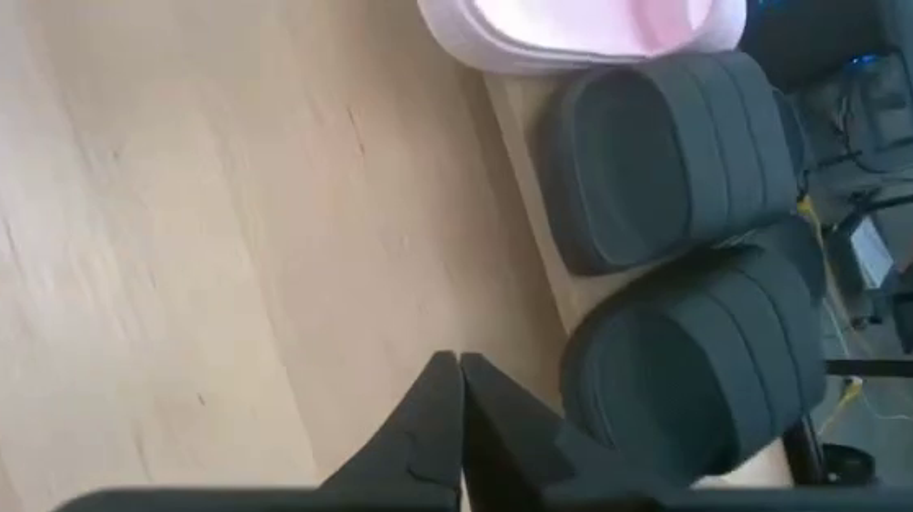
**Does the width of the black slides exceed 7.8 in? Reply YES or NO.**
NO

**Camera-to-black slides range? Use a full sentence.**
The depth of the black slides is 9.6 in.

